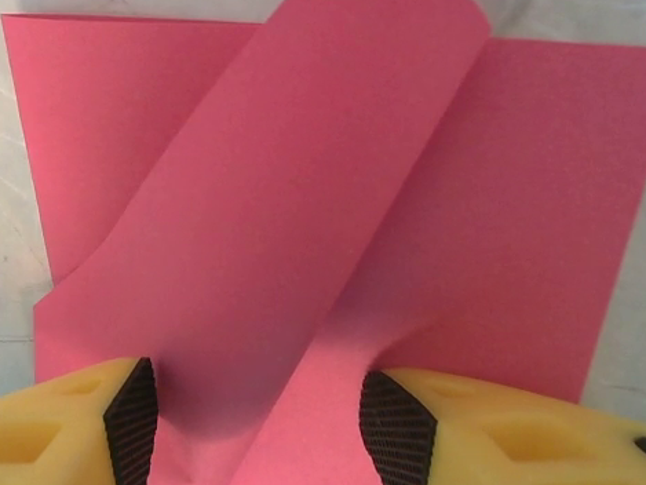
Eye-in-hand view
fingertips to the paper at (309,178): 0.005 m to the right; 0.039 m up; 0.001 m forward.
